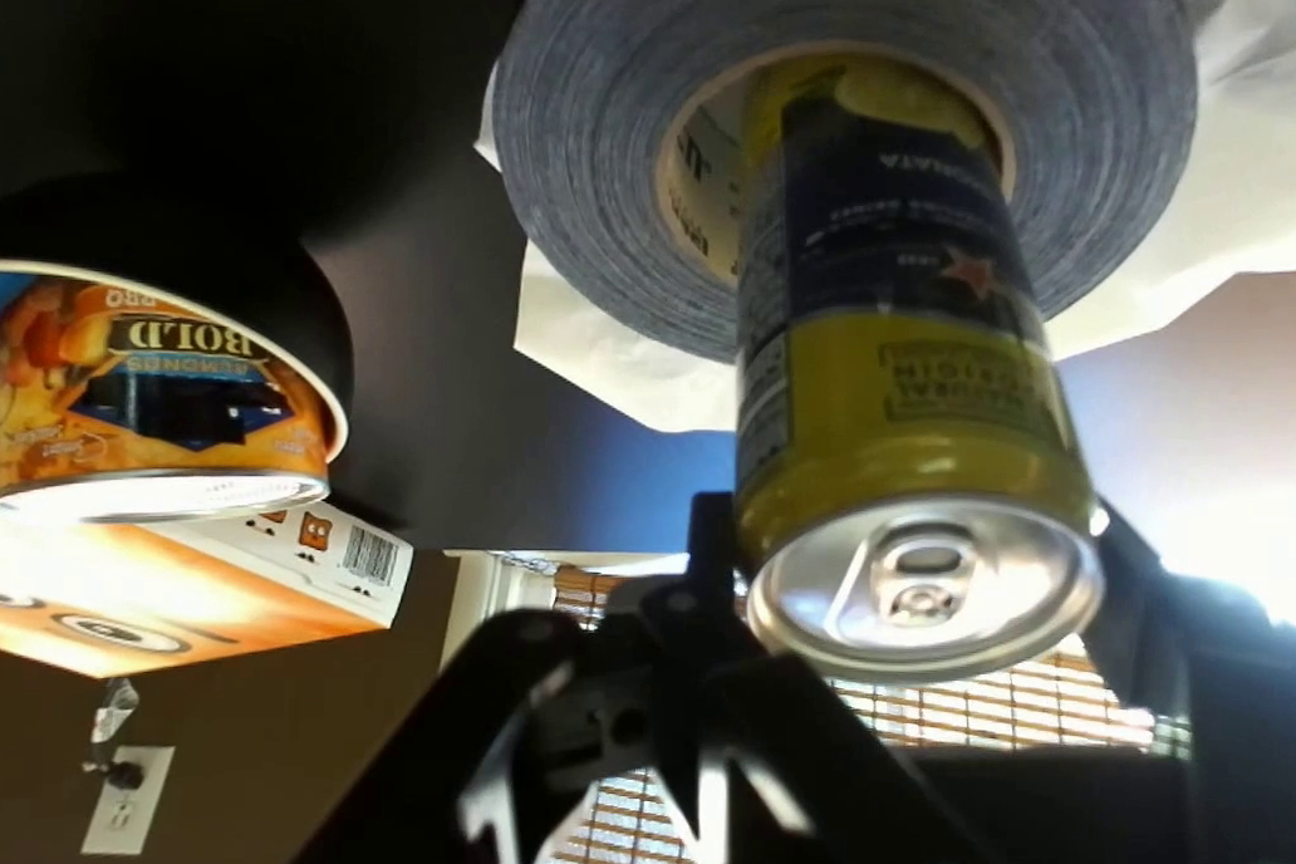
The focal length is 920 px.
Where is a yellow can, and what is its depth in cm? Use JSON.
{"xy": [912, 475], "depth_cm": 12.9}
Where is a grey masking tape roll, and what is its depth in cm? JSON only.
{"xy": [1063, 52], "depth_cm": 18.2}
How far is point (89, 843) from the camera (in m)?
1.044
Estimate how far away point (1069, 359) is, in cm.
34.3
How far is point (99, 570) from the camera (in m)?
0.448
